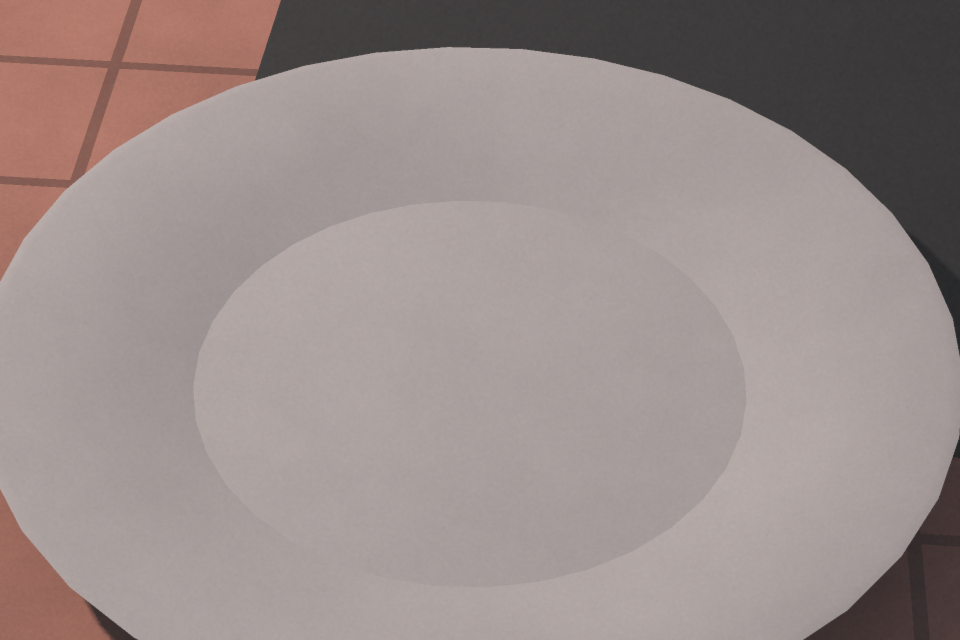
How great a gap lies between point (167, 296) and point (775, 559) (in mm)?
177

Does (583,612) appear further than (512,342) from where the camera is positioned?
No

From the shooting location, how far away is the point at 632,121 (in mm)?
633

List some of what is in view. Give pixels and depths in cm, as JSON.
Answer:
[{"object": "plate", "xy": [472, 364], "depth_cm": 57.5}]

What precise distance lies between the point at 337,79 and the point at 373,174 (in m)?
0.034

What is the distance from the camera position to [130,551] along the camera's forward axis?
51.3cm

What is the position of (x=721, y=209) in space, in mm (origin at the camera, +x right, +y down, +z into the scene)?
(66, -30, 611)

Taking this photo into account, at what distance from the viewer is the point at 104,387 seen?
0.558 meters

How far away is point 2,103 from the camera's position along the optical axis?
66.1cm

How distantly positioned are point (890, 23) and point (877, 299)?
14.8 centimetres

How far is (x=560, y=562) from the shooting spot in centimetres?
52.6

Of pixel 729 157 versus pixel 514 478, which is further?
pixel 729 157

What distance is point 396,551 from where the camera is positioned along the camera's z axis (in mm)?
528

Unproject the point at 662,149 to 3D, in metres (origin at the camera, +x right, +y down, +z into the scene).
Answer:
(0.051, -0.048, 0.627)

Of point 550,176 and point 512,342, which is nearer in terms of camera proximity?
point 512,342

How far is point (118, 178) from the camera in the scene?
0.608 m

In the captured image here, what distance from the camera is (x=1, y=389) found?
0.546 metres

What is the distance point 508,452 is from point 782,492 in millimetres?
68
